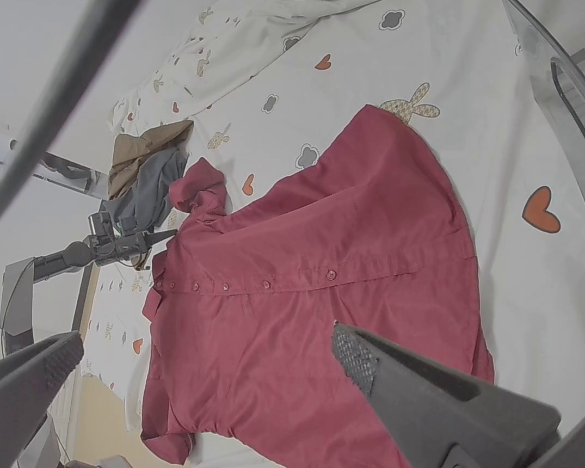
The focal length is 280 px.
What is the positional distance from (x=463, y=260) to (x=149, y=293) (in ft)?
2.044

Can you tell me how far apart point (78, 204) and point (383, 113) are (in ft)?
12.080

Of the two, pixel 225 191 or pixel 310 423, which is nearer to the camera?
pixel 310 423

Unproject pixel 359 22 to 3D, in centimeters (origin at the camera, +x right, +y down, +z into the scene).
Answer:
(14.1, -36.1, 42.6)

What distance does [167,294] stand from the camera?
1.936 ft

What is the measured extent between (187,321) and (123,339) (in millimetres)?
414

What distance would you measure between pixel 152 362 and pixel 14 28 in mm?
1729

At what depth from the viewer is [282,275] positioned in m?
0.412

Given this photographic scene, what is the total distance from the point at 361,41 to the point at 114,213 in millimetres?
757

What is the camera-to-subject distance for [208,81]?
0.717m

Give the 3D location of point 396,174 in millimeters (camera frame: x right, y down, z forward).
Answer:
(115, -61, 307)

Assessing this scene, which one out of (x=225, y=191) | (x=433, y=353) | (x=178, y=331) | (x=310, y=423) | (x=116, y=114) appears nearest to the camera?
(x=433, y=353)

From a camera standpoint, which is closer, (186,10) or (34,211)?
(186,10)

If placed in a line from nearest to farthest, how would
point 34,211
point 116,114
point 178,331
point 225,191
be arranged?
point 178,331
point 225,191
point 116,114
point 34,211

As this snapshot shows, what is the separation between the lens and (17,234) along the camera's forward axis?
2176mm

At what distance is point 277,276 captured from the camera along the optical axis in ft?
1.371

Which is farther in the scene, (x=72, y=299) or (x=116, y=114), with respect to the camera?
(x=72, y=299)

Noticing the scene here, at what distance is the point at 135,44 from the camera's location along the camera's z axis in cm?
97.4

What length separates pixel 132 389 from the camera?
58.4 cm

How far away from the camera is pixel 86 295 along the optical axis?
99.88 inches

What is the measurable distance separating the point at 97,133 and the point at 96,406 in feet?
7.126

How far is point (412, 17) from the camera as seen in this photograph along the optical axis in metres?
0.354

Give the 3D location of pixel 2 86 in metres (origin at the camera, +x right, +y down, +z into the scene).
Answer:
(-1.852, -0.957, 1.037)
